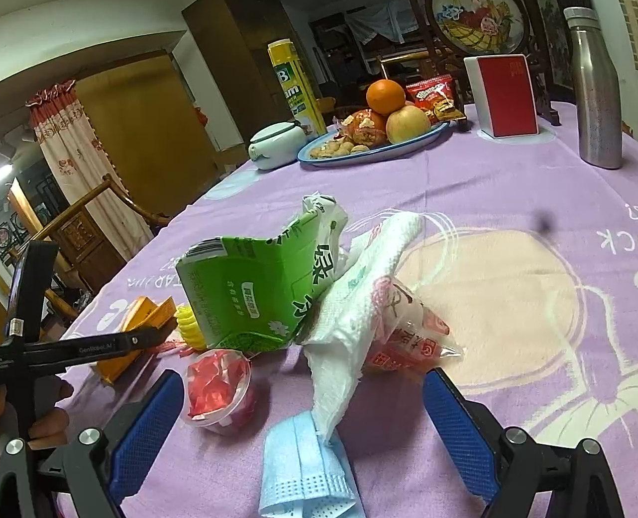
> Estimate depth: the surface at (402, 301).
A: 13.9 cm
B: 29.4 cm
A
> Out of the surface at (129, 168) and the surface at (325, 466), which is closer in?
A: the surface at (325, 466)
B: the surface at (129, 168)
A
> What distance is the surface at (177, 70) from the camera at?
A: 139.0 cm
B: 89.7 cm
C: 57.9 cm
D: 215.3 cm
D
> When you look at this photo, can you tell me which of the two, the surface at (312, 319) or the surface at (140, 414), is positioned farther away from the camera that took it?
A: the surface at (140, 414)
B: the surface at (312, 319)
B
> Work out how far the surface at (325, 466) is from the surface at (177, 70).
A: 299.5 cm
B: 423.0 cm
A
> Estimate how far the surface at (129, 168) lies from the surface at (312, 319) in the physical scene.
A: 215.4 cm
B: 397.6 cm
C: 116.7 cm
A
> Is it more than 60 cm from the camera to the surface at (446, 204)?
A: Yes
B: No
B
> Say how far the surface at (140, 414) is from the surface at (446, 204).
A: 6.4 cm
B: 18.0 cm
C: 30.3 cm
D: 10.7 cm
C
